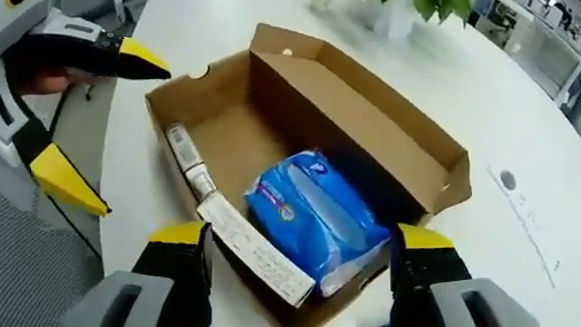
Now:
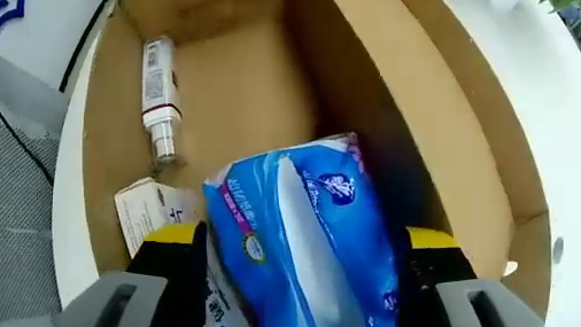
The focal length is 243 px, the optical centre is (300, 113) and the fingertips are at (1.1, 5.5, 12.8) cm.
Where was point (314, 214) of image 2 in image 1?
[313, 184]
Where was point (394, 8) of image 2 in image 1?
[319, 71]
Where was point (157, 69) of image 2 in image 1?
[185, 143]
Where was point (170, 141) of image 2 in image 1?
[210, 183]
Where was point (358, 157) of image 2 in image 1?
[323, 155]
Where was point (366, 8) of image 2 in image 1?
[304, 77]
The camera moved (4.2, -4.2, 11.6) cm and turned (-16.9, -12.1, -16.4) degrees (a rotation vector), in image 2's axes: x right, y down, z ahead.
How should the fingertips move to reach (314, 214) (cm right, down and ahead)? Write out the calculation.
Match in image 1: (313, 184)
Lens distortion: small
Corrected for the turn = (313, 184) rotated by (16.9, 12.1, 16.4) degrees = (353, 120)
Disparity in y = 120 - 214 = -94 px
Pixels from centre = 120 - 113 = 7 px
Depth = (focal length * move down - pixels from centre * move ahead) / disparity = (243 * (-4.2) - 7 * 11.6) / (-94) = (-1020.6 - 81.2) / (-94) = -1101.8 / (-94) = 11.7 cm
Right of the camera ≈ 0.7 cm
Down from the camera ≈ 5.1 cm
Offset = (right, down, depth) - fingertips = (0.7, 5.1, 11.7) - (1.1, 5.5, 12.8) = (-0.4, -0.4, -1.1) cm
If I closed now, would that point be between the fingertips? yes
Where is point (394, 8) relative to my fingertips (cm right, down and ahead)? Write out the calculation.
Match in image 1: (319, 71)
Lens distortion: too large to triangulate
Depth by eye ≈ 20.4 cm
Right of the camera ≈ 8.9 cm
Down from the camera ≈ -10.1 cm
Offset = (right, down, depth) - fingertips = (8.9, -10.1, 20.4) - (1.1, 5.5, 12.8) = (7.8, -15.6, 7.6) cm
If I closed now, would that point be between the fingertips? no
